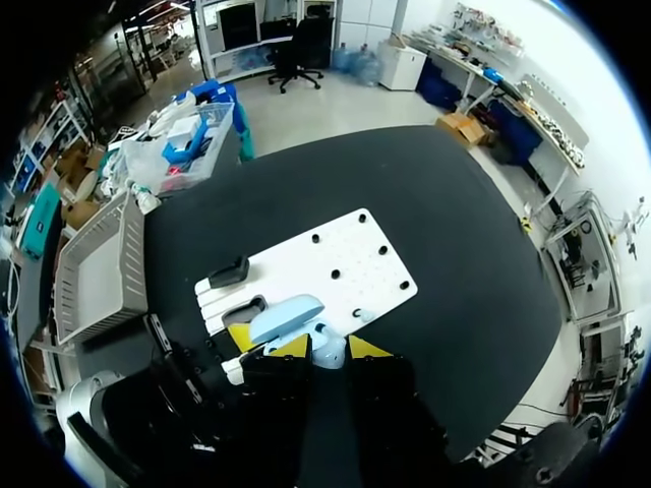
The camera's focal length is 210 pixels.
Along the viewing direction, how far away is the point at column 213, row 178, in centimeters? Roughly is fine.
37 centimeters
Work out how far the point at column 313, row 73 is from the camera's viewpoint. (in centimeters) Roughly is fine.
206 centimeters
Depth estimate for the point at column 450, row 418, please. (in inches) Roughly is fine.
9 inches
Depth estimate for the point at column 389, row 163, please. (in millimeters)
399 millimeters
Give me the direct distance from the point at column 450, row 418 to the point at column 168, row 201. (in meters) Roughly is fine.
0.65 meters
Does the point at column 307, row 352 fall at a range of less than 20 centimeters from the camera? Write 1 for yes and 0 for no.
1
